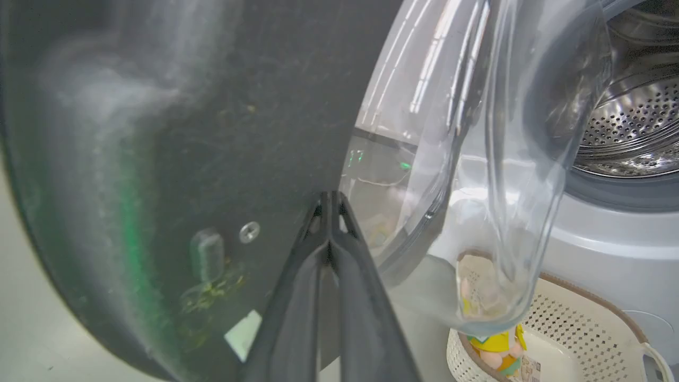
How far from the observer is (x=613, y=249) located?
0.418 metres

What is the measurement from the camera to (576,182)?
16.32 inches

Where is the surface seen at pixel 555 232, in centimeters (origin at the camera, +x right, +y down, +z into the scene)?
(39.9, 8.5, 45.5)

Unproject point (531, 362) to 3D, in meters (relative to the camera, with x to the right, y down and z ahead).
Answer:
(0.388, 0.350, 0.489)

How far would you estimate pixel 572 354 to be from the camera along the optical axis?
0.493 meters

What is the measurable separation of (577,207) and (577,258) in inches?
4.07

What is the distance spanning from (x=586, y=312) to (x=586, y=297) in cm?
3.3

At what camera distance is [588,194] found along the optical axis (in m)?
0.412

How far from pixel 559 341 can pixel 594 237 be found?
24.9 centimetres

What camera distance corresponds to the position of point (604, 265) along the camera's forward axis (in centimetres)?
43.6

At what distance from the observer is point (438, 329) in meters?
0.550

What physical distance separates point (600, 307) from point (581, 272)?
0.230 ft

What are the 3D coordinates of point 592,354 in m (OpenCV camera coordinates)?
(0.501, 0.328, 0.467)

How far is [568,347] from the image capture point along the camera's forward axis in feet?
1.644

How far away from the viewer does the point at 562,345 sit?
508mm

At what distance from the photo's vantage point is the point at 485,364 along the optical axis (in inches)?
15.66
